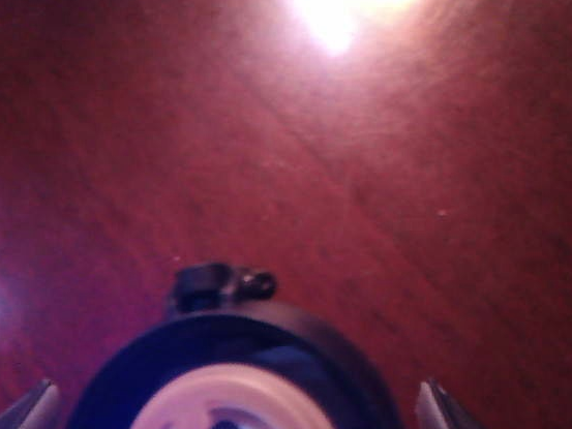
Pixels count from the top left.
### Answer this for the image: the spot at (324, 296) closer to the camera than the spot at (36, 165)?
Yes.

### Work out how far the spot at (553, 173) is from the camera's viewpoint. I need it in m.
0.123 meters.

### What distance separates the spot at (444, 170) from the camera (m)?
0.128 meters.

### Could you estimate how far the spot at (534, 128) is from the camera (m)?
0.127 meters.

